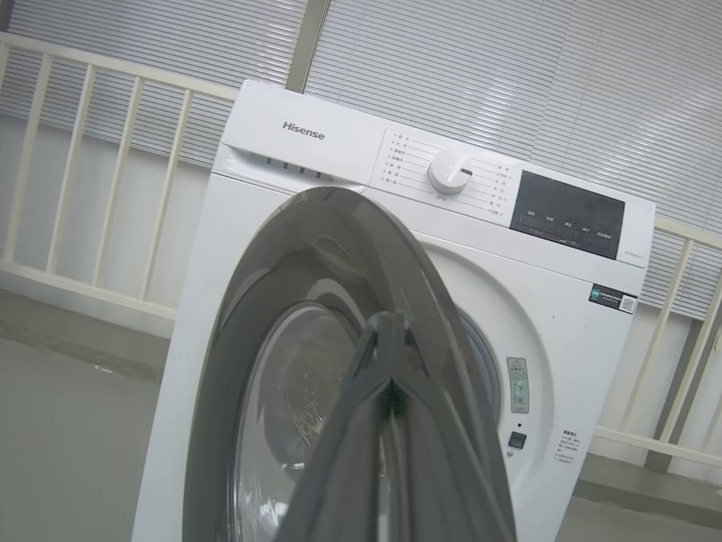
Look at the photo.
**Question:** What's the range from the camera to the surface at (249, 199)?
**Answer:** 46.9 cm

**Question:** Identify the one closer to the camera: the surface at (165, 509) or the surface at (687, 212).
**Answer:** the surface at (165, 509)

**Question:** Next: the surface at (77, 464) or the surface at (270, 201), which is closer to the camera?
**Answer:** the surface at (270, 201)

**Question:** Camera-wise, the surface at (584, 255) or the surface at (440, 24), which is closer?
**Answer:** the surface at (584, 255)

**Question:** How long would a straight line from the surface at (687, 212) to the surface at (584, 255) be?
**Answer:** 116.5 cm

